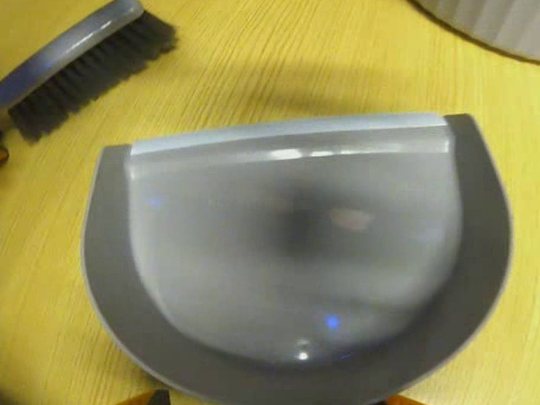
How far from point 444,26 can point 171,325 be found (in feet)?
0.973

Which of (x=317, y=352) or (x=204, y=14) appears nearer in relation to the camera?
(x=317, y=352)

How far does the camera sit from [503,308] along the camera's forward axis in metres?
0.159

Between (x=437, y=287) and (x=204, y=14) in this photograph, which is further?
(x=204, y=14)

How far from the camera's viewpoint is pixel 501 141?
0.645 ft

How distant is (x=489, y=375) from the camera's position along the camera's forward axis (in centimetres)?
14.5

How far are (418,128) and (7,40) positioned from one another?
0.433m

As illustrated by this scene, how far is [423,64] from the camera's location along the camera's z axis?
0.742 feet

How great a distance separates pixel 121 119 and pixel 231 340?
0.570 feet

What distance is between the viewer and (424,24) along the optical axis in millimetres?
244

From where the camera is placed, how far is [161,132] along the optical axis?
0.225 metres

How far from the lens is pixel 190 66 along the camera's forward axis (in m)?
0.247

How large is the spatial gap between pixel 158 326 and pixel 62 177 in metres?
0.135

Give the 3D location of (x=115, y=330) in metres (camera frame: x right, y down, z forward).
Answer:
(-0.062, 0.057, 0.134)

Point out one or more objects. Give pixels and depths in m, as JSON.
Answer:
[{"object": "broom", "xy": [66, 63], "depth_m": 0.197}]

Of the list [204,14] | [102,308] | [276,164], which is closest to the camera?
[102,308]

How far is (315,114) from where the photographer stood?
0.713 feet

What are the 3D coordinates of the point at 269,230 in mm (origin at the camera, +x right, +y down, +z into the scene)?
(0, 15, 181)
